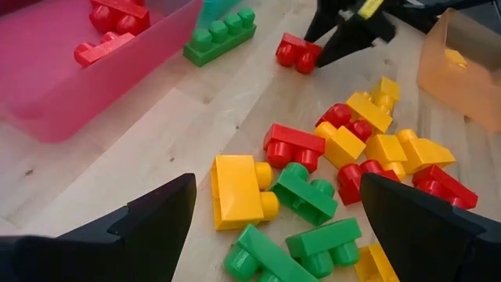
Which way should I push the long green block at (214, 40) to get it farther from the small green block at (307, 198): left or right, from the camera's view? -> left
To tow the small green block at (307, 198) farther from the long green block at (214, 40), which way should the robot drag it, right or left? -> right
